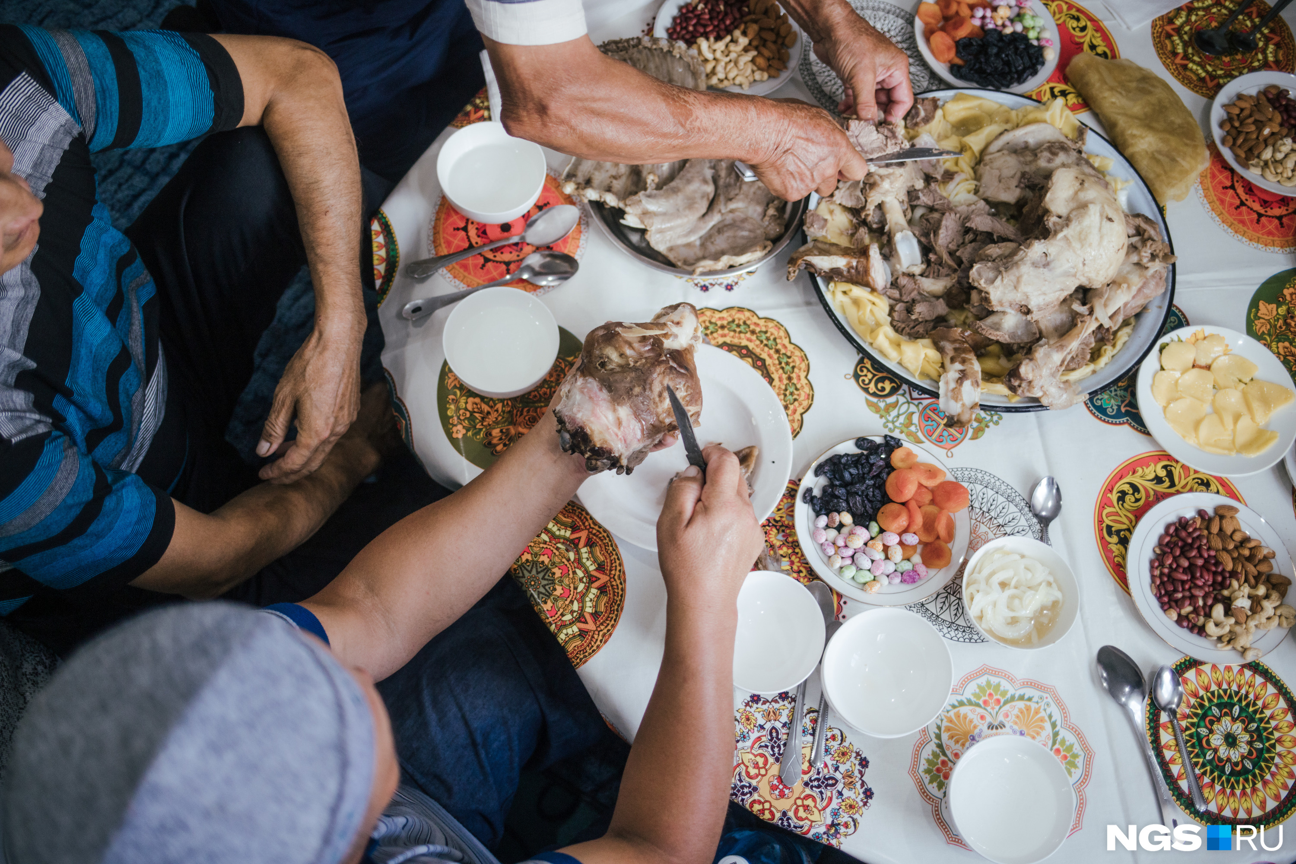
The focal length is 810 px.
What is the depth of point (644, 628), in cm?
77.5
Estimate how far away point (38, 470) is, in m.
0.670
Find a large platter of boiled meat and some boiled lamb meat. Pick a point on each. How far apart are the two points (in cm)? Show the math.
Large platter of boiled meat: at (993, 258), depth ≈ 82.8 cm
Boiled lamb meat: at (630, 389), depth ≈ 74.9 cm
Offset across the image ≈ 39.6 cm
Depth offset = 82.8 - 74.9 = 7.9 cm
Straight-line distance = sqrt(offset across the image^2 + depth offset^2) = sqrt(39.6^2 + 7.9^2) = 40.4 cm
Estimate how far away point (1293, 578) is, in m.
0.793
